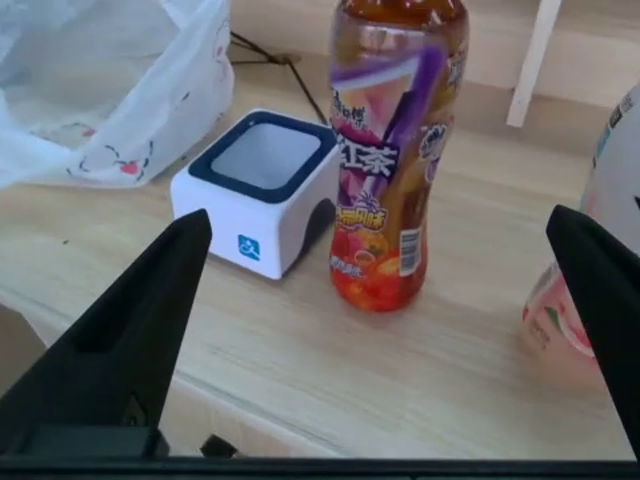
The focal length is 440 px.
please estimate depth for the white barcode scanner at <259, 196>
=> 30.2 centimeters
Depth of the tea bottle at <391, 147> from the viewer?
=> 20.4 centimeters
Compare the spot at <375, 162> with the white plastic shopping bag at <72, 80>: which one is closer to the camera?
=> the spot at <375, 162>
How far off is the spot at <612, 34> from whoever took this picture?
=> 46.0 centimeters
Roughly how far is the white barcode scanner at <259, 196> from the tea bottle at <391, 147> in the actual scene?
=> 12.4 centimeters
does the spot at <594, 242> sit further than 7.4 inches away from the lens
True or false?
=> false
